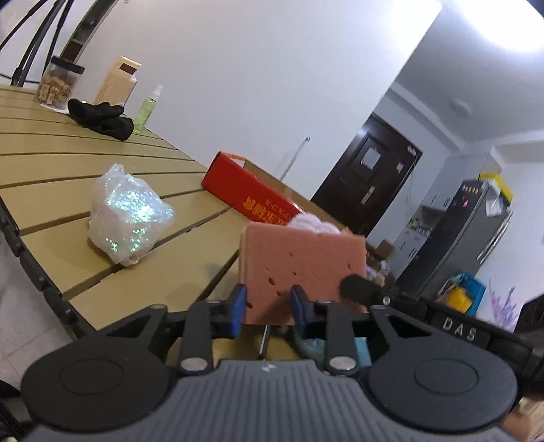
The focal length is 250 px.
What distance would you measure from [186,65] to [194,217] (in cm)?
185.6

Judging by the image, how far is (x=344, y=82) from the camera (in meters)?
1.47

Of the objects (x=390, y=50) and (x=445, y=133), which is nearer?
(x=390, y=50)

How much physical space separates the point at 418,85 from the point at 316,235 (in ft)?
12.67

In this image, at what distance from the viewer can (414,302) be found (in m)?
0.12

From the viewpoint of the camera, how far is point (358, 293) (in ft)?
0.52

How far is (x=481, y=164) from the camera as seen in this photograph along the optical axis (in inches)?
91.58

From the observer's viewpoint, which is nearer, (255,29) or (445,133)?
(255,29)

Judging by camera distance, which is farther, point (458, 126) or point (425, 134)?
point (425, 134)

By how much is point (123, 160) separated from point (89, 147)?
2.29 inches

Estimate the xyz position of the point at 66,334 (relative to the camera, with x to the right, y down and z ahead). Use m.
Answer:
(-0.104, 0.054, 0.090)

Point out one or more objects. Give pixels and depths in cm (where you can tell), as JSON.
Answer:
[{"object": "jar", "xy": [57, 85]}, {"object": "carton", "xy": [117, 81], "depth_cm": 45.0}, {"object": "slatted wooden table", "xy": [85, 169], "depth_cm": 22.4}, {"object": "pink sponge", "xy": [302, 268], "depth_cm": 16.3}, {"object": "black cloth", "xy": [101, 117], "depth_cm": 34.3}, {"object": "spray bottle", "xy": [146, 108], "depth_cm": 49.8}]

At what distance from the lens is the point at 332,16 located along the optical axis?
4.463 feet

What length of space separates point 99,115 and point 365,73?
170.1cm

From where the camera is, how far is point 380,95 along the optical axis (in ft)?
4.75

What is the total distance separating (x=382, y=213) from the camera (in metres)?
3.69

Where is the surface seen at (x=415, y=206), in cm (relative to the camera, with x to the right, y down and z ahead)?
(234.9, -35.1, 357.2)

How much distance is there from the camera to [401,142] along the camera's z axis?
3.44 meters
